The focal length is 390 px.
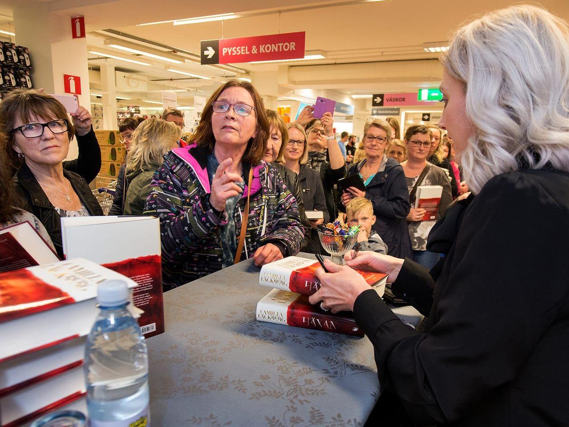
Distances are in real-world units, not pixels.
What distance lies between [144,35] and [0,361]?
34.9ft

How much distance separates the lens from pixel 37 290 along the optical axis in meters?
0.55

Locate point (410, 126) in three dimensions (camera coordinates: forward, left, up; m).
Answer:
(3.79, -1.24, 0.85)

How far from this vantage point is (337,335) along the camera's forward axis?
1.06m

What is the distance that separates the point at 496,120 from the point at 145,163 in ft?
8.97

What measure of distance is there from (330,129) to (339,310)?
10.7 feet

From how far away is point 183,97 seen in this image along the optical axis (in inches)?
771

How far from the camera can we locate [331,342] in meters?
1.02

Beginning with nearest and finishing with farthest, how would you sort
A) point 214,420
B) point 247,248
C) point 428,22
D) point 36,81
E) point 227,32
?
point 214,420 < point 247,248 < point 36,81 < point 428,22 < point 227,32

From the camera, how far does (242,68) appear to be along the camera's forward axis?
1395 cm

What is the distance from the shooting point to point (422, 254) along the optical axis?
351 centimetres

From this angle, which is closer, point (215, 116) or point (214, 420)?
point (214, 420)

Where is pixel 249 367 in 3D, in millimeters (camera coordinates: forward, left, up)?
(883, 79, -347)

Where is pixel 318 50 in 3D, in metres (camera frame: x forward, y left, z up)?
(10.12, -0.88, 4.25)

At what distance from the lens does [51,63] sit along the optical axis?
6.12m

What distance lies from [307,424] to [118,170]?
6.28 meters

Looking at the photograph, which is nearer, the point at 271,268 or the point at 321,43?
the point at 271,268

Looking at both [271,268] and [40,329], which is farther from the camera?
[271,268]

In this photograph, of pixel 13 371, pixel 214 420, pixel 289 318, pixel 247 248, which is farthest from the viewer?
pixel 247 248

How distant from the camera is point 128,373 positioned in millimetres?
577

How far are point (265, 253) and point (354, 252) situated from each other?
14.6 inches

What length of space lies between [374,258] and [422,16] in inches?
294

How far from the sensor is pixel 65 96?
2139 millimetres
